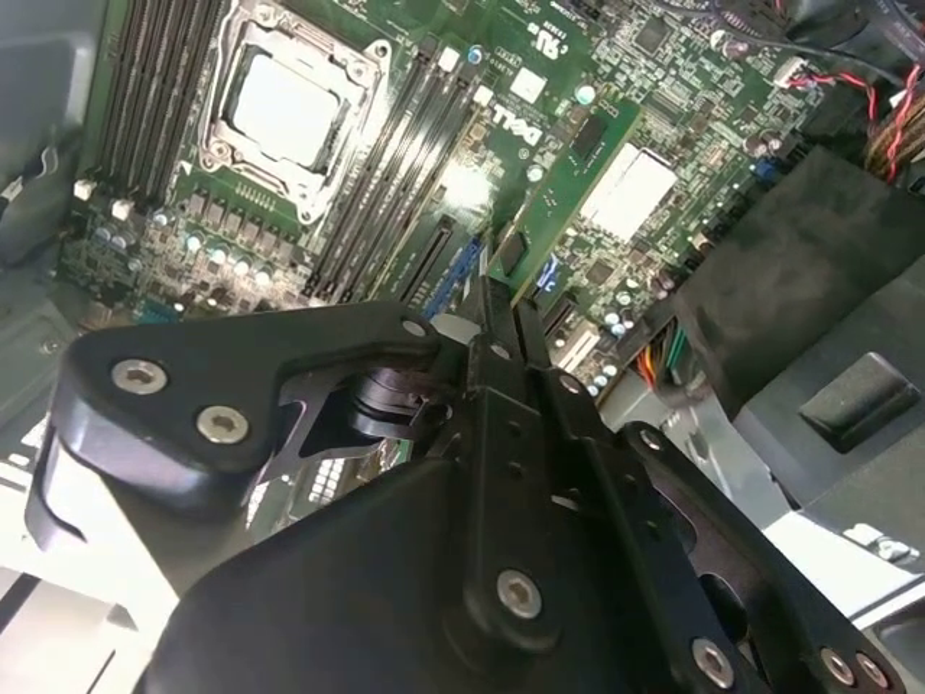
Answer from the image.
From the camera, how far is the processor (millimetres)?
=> 274
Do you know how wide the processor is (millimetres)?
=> 45
